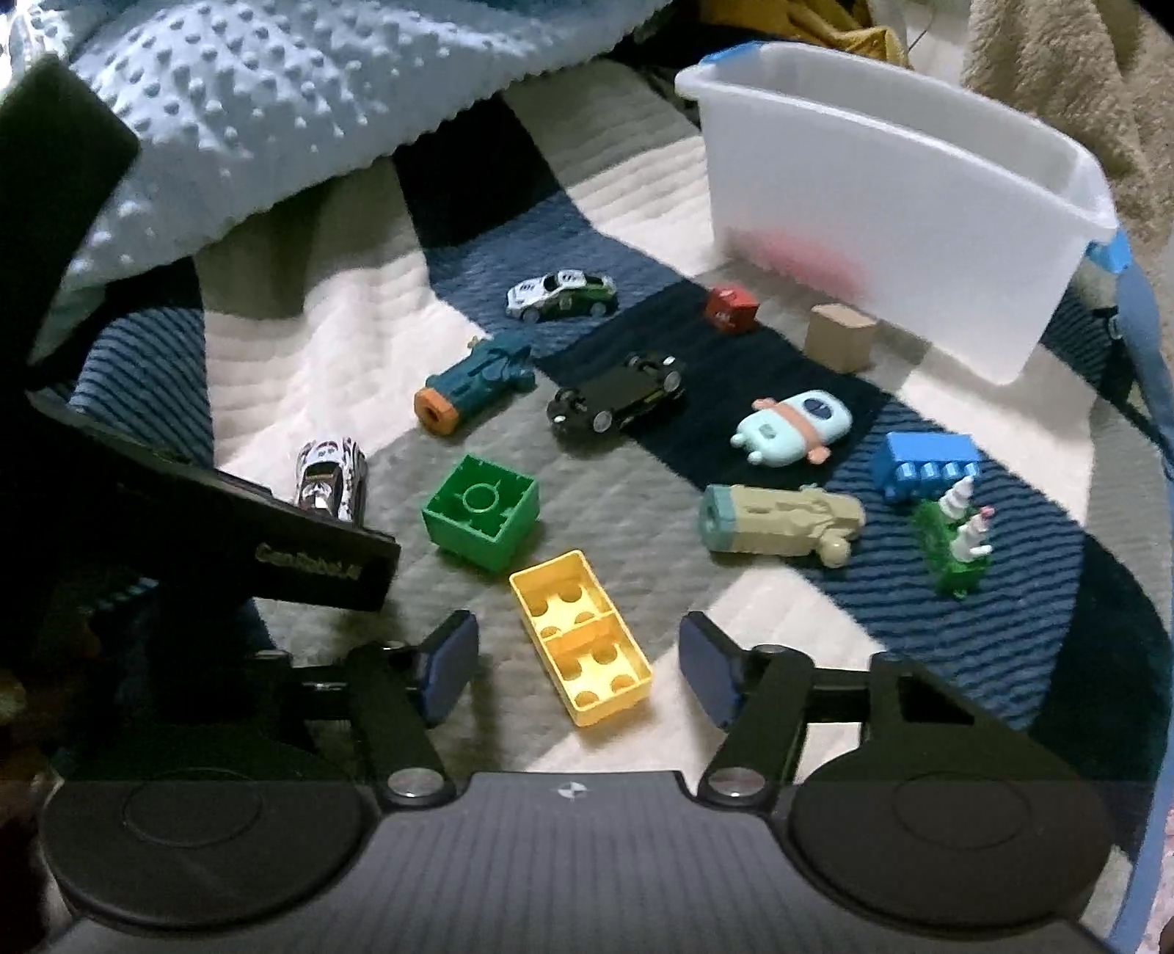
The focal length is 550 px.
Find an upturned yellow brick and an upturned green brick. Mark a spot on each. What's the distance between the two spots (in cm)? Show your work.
Upturned yellow brick: at (580, 639), depth ≈ 15.6 cm
Upturned green brick: at (481, 511), depth ≈ 18.2 cm
Gap across the image ≈ 5.0 cm
Depth gap = 18.2 − 15.6 = 2.6 cm
Distance = √(gap across the image² + depth gap²) = √(5.0² + 2.6²) = 5.6 cm
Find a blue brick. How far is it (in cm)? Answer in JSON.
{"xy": [925, 456], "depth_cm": 19.5}
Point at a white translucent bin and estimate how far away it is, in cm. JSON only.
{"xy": [881, 206], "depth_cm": 24.0}
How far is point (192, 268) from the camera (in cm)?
21.7
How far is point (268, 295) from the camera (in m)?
0.27
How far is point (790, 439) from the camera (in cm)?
21.7
